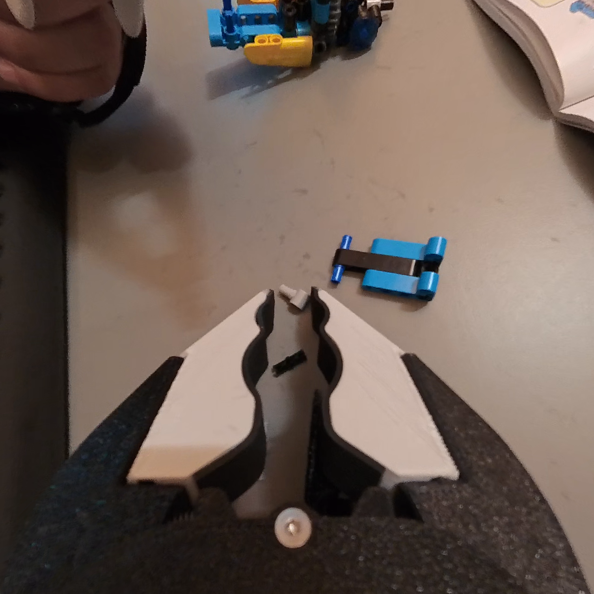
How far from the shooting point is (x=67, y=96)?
0.166 m

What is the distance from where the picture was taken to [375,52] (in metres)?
0.195

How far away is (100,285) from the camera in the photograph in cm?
19.1

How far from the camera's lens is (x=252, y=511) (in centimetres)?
13.2

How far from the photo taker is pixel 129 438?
68mm

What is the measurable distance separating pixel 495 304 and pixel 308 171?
0.115 meters

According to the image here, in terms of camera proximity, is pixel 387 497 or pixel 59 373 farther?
pixel 59 373

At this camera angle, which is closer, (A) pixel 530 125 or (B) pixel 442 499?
(B) pixel 442 499

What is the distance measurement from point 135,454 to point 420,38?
239 millimetres

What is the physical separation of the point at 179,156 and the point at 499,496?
0.225 m

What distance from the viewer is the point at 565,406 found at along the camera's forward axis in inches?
4.65

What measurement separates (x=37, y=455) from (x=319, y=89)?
0.247 meters

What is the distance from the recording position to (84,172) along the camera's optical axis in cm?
22.4

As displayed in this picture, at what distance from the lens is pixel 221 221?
0.185m

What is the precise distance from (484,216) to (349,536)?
0.487 feet

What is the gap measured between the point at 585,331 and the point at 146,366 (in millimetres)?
200

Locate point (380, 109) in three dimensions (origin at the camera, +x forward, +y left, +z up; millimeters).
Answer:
(182, -45, 100)

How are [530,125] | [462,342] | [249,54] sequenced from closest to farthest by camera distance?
[462,342]
[530,125]
[249,54]

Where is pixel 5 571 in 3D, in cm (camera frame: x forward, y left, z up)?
(12.8, 12.8, -12.1)

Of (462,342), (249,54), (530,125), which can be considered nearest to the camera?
(462,342)

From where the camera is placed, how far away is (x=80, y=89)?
6.54 inches

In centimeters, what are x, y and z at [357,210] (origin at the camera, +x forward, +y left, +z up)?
(16.7, -3.1, 4.3)
